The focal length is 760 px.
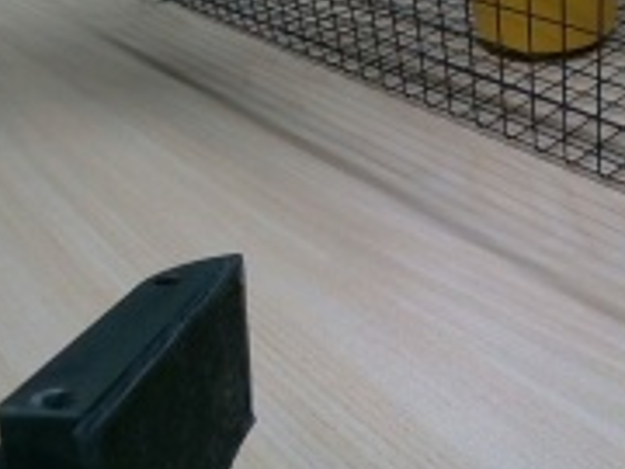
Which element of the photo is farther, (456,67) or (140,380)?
(456,67)

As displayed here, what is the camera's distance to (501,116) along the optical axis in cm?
26.1

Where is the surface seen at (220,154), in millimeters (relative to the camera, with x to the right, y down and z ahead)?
(-31, -29, 285)

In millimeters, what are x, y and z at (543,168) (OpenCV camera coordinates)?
(75, -21, 236)

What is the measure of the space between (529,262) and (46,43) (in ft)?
1.01

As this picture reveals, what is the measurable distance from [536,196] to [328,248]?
65 millimetres

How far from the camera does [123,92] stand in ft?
1.14

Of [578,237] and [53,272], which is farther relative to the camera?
[53,272]

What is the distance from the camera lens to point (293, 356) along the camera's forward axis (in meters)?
0.19

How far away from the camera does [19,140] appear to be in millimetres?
327

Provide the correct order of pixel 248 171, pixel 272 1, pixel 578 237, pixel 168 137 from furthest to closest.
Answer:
pixel 272 1 → pixel 168 137 → pixel 248 171 → pixel 578 237

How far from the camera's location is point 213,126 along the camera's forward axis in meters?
0.30

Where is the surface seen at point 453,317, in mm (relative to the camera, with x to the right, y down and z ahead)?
(36, 21, 191)

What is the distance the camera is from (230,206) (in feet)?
0.84

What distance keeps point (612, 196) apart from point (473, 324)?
0.07m

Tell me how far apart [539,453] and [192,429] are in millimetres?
97

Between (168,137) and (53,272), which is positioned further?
(168,137)

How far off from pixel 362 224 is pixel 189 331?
160 millimetres

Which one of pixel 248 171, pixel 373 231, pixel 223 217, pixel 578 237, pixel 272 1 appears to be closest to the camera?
pixel 578 237

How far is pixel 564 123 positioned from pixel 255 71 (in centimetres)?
14.9

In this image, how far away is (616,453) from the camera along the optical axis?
147 mm

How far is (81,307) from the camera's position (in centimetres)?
22.7

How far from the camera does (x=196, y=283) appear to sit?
0.272ft
